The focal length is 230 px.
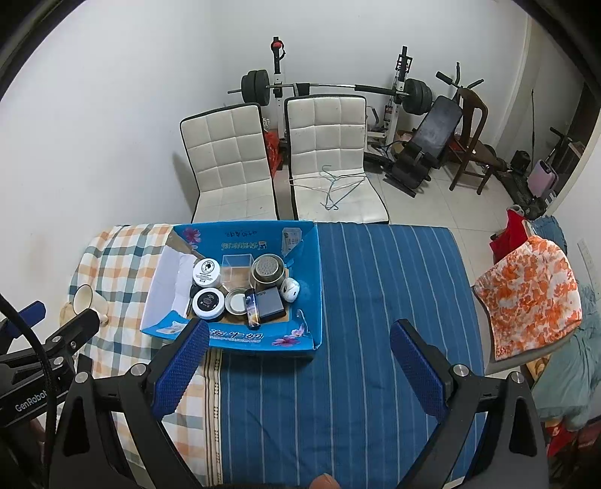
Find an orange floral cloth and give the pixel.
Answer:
[526,293]

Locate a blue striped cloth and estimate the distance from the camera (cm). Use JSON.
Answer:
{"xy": [394, 286], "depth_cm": 50.0}

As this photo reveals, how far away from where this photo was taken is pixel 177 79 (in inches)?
35.70

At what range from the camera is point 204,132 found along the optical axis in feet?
3.022

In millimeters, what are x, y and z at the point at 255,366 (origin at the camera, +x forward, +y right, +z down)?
(421, -84, 224)

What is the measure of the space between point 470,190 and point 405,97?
1094 mm

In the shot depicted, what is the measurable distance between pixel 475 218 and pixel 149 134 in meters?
2.379

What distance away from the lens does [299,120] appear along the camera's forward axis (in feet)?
3.084

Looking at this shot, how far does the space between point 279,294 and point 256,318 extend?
69mm

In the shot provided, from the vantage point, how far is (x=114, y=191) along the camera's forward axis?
66.8 cm

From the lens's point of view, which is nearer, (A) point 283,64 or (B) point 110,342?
(B) point 110,342

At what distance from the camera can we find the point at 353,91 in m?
1.575

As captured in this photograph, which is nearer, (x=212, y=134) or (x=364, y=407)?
(x=364, y=407)

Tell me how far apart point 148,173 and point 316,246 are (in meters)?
0.942

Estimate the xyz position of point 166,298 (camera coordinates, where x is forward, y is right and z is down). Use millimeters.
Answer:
(444, -287, 95)

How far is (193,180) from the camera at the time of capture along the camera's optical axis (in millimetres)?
1326

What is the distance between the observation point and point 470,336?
1.363 ft

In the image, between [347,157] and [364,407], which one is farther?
[347,157]

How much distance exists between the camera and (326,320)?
468 millimetres
